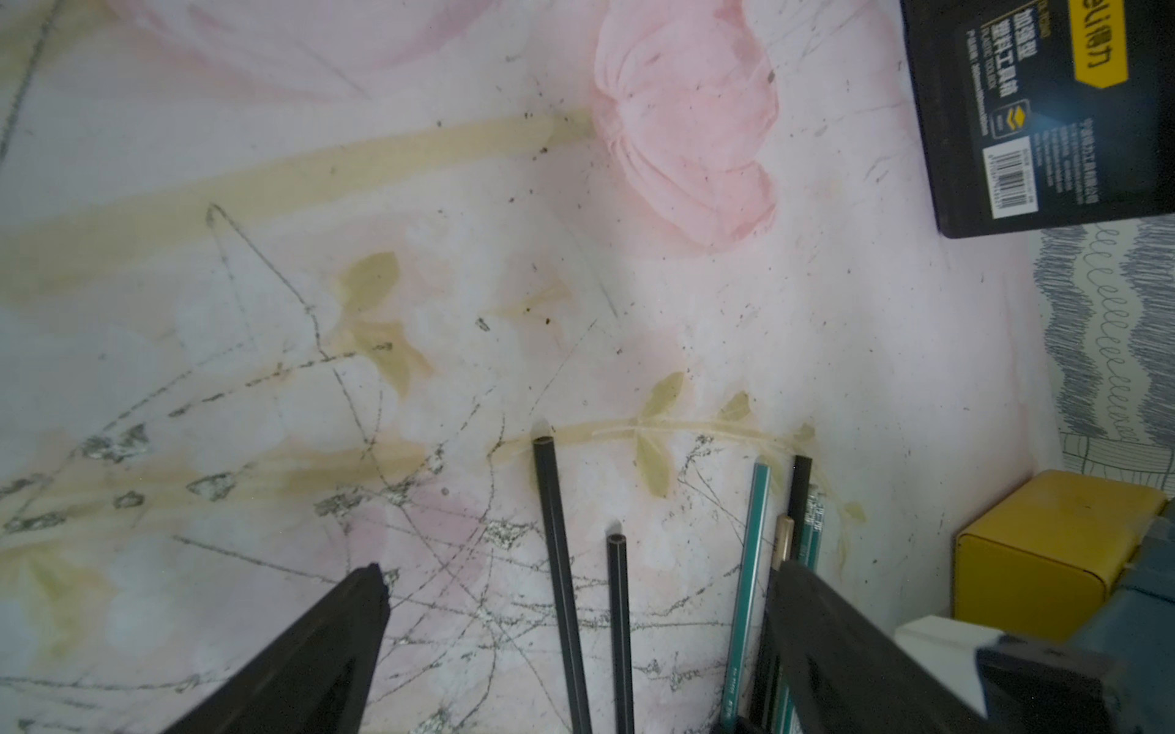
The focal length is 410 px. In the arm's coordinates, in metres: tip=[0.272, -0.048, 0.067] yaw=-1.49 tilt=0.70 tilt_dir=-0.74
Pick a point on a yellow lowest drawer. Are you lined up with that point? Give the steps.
Yellow lowest drawer: pixel (1042, 556)
Going straight down, the gripper lands at: (501, 517)
Offset right in the picture ≈ 0.362 m
Offset up in the picture ≈ -0.080 m
Picture right, in the arm's axes = (cos(yaw), sin(yaw)) = (cos(-1.49), sin(-1.49)) = (0.081, -0.997)
Picture up, in the arm's axes = (-sin(yaw), cos(yaw)) = (0.997, 0.081)
Move = offset right · picture right + offset up · picture up = 0.362 · (0.081, -0.997) + (-0.080) · (0.997, 0.081) = (-0.050, -0.367) m
Goal = tip + move = (0.272, -0.048) + (-0.050, -0.367) = (0.222, -0.415) m
Length of the move = √((-0.050)² + (-0.367)²) = 0.370 m
Lined up (within 0.02 m)? 0.370 ≥ 0.02, so no
